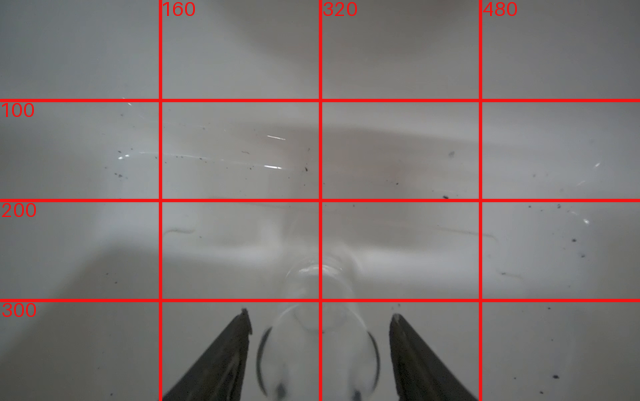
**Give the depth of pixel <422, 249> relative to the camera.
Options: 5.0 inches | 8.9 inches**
5.0 inches

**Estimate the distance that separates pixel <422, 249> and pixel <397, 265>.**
0.7 inches

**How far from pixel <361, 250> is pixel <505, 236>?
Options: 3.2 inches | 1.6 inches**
3.2 inches

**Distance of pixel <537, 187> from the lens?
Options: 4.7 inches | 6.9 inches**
4.7 inches

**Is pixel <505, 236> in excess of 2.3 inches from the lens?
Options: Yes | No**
Yes

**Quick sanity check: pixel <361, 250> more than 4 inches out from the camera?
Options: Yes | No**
Yes

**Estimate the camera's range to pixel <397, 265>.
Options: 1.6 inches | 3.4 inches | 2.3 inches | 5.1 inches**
5.1 inches

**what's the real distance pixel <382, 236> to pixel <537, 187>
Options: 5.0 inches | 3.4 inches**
3.4 inches

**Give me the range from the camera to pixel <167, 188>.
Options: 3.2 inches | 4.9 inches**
4.9 inches

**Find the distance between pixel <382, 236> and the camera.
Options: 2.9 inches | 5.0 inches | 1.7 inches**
5.0 inches

